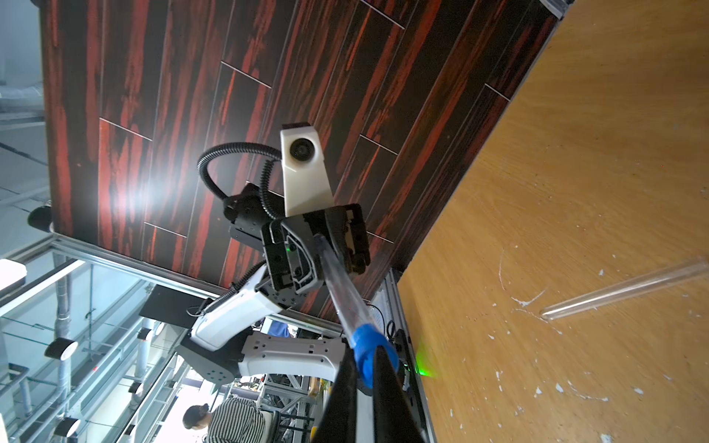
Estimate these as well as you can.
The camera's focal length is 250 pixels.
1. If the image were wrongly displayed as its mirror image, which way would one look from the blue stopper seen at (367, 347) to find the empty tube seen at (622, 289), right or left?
Left
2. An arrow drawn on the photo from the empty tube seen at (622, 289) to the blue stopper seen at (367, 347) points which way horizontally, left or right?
Left
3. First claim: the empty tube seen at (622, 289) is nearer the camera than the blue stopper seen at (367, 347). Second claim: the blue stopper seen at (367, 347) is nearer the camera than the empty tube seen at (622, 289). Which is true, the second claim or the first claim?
The second claim
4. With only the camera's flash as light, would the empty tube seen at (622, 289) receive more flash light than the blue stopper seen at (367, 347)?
No
